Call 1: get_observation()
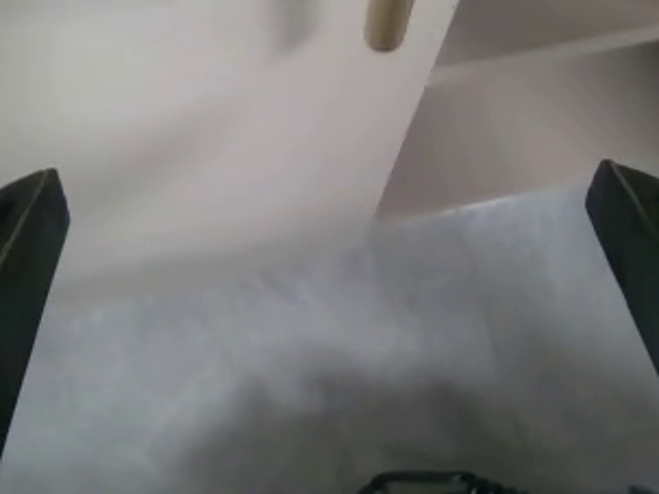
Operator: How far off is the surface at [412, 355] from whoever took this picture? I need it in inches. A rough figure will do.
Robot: 30 inches
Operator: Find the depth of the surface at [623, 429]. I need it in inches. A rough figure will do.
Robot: 30 inches
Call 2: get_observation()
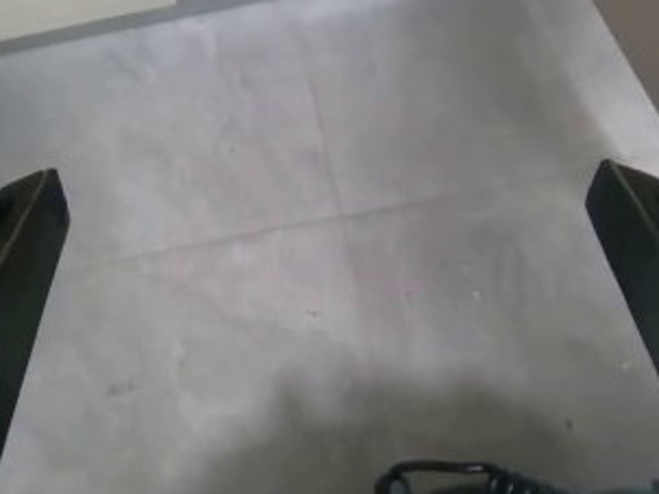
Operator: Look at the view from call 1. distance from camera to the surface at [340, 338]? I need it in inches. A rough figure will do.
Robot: 30 inches
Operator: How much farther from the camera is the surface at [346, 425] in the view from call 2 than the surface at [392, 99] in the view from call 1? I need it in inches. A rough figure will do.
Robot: 16 inches
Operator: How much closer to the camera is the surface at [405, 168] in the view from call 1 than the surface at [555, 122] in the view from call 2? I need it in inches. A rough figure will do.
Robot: 4 inches
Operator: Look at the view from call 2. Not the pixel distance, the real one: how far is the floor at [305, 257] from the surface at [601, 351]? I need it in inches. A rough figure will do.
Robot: 13 inches
